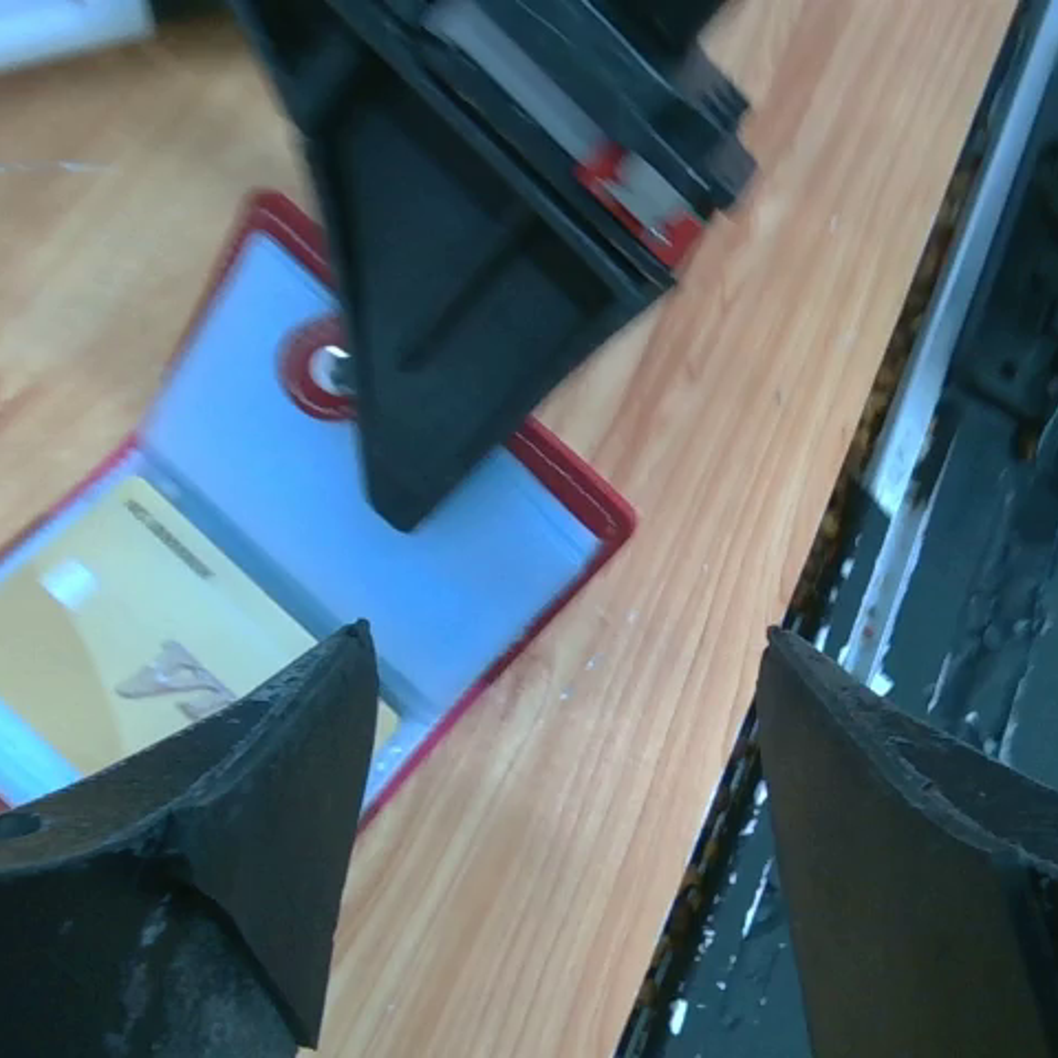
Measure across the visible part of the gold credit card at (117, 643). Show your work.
Actual span ≈ 5.5 cm
Opposite edges: (25, 719), (224, 556)
Apparent span = √((224 − 25)² + (719 − 556)²) = 257 px
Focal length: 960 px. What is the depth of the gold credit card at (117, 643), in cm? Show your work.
Depth = focal length × actual span ÷ apparent span = 960 × 5.5 ÷ 257 = 20.5 cm
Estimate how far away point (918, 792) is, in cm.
8.6
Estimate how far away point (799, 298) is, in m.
0.30
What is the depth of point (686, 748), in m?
0.25
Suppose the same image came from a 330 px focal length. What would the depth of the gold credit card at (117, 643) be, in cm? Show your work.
Depth = focal length × actual span ÷ apparent span = 330 × 5.5 ÷ 257 = 7.1 cm
